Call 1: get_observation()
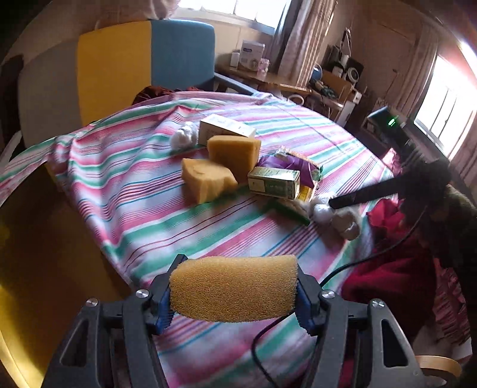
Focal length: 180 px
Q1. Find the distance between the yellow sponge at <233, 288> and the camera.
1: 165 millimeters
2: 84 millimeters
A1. 2

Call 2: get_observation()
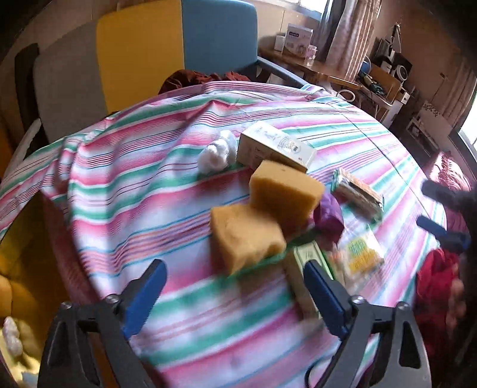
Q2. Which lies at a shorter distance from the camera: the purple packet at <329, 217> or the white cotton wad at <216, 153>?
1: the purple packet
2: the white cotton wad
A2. 1

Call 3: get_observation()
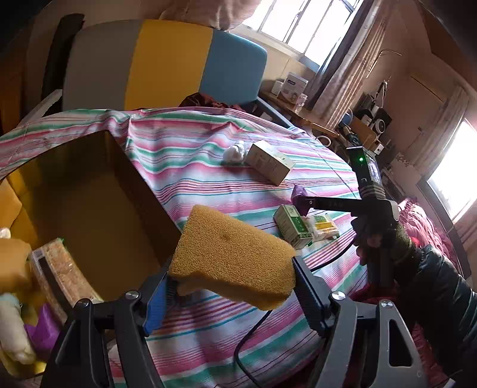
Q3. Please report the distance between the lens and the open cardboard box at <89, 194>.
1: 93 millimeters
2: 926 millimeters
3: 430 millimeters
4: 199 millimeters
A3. 4

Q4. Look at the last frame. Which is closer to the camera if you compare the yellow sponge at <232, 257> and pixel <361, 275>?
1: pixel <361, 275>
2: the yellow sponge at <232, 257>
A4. 2

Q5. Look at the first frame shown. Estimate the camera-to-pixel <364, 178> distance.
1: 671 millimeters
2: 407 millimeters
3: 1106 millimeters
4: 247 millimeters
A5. 2

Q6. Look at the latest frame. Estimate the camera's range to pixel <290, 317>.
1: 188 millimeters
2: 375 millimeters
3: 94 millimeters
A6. 1

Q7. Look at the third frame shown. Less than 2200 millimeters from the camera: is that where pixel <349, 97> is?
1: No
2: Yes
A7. 2

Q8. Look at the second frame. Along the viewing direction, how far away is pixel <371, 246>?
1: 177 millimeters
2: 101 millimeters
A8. 1

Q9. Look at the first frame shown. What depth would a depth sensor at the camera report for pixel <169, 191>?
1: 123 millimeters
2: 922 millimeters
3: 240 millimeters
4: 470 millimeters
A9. 3

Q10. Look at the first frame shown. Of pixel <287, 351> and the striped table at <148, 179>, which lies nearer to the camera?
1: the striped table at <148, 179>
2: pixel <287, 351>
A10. 2

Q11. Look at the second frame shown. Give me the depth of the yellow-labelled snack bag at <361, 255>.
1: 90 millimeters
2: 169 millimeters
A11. 2

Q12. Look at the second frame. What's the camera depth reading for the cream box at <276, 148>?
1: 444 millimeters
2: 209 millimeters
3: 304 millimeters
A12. 2

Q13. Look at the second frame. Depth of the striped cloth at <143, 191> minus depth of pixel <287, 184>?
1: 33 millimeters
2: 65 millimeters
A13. 1

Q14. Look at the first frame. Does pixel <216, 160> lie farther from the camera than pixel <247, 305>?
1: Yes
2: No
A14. 1

